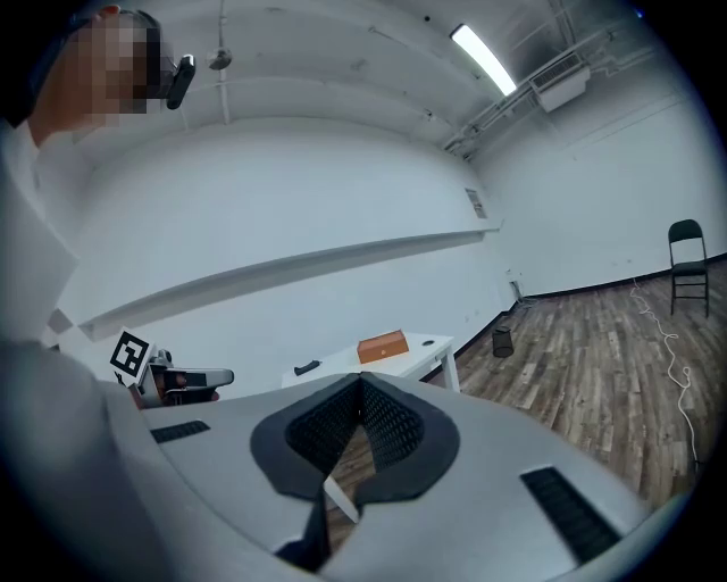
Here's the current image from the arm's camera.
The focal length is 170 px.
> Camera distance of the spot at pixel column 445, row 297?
I'd say 1865 mm.
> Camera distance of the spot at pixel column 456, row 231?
I'd say 1917 mm.
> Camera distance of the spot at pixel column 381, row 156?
I'd say 1642 mm.
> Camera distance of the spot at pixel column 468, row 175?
I'd say 2469 mm.
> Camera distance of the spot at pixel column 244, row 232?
I'd say 1011 mm.
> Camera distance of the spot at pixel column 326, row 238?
I'd say 1243 mm.
